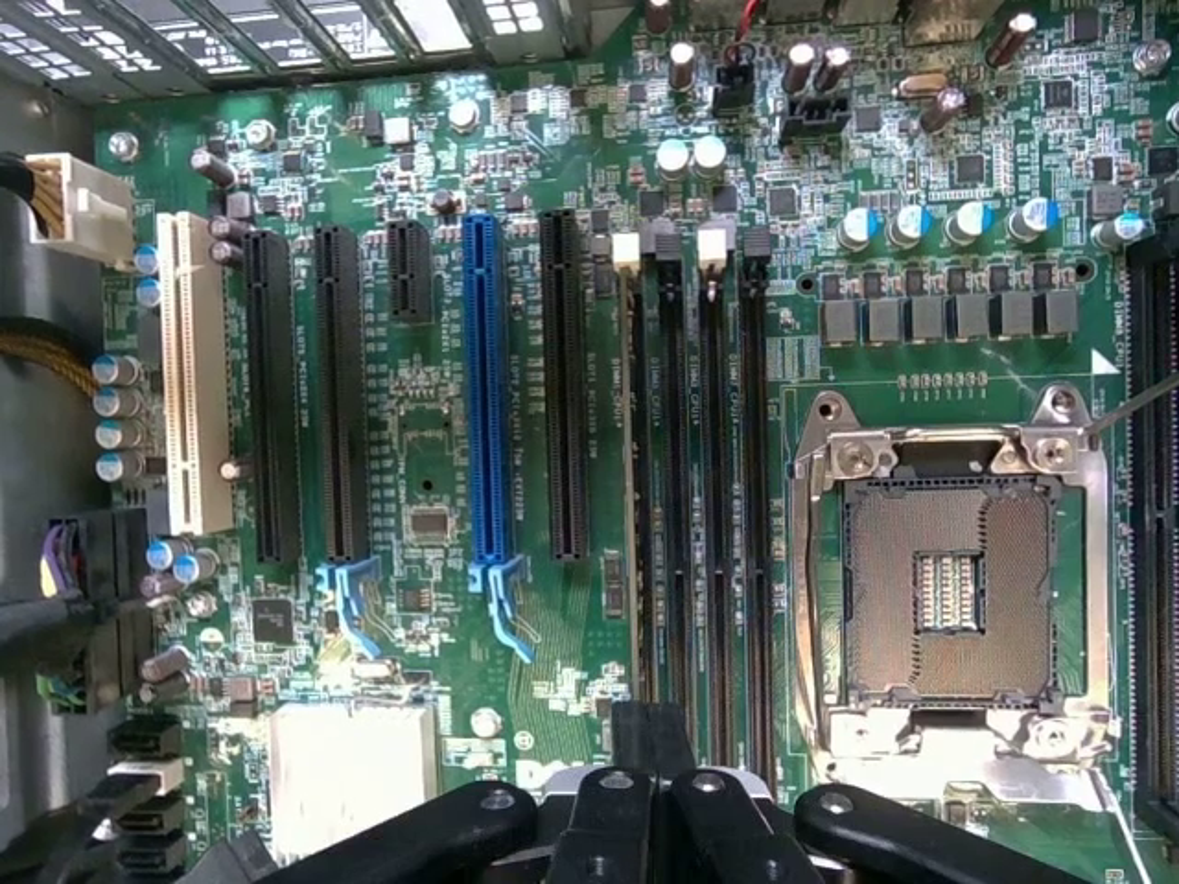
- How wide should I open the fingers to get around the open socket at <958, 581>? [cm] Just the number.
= 7.8
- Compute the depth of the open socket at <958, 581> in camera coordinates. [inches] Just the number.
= 7.2
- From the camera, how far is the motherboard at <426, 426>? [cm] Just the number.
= 20.0
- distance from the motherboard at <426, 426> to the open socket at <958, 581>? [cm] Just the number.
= 14.5
